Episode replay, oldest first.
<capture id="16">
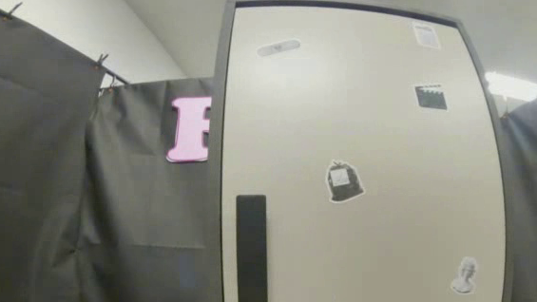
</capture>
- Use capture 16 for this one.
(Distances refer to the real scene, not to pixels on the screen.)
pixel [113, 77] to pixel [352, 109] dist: 163.0 cm
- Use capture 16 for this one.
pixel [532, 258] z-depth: 67.9 cm
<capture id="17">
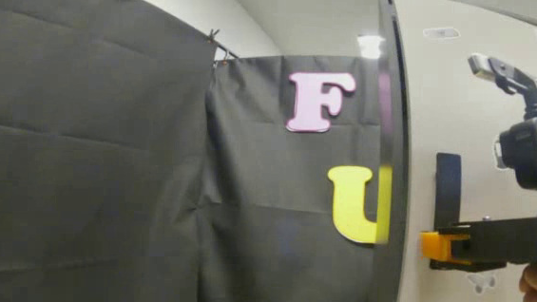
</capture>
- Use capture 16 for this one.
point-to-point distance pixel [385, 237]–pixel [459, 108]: 26.1 cm
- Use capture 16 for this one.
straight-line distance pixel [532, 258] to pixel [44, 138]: 192.0 cm
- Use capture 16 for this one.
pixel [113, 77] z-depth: 159.4 cm
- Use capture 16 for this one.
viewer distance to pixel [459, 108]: 40.4 cm
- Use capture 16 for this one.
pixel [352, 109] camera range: 40.9 cm
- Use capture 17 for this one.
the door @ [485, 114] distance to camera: 37.4 cm
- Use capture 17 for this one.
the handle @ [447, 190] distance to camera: 33.3 cm
